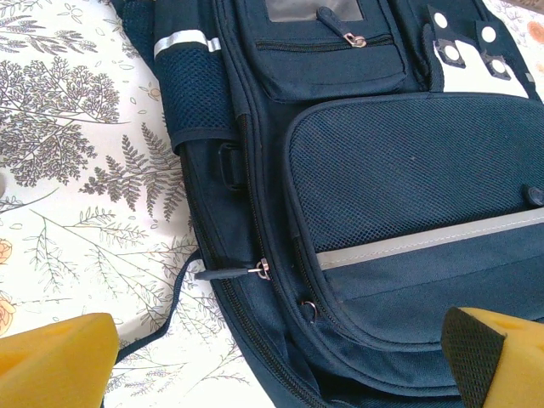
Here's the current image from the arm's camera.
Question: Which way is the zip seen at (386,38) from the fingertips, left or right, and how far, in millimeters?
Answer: 84 to the right

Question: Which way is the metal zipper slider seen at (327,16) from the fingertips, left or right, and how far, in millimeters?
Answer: 38 to the right

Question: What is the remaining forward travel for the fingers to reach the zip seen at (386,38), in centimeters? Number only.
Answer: 21.6

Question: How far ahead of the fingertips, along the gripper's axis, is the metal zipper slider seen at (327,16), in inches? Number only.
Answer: 8.7

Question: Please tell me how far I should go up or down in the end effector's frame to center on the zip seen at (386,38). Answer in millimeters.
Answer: 76 up

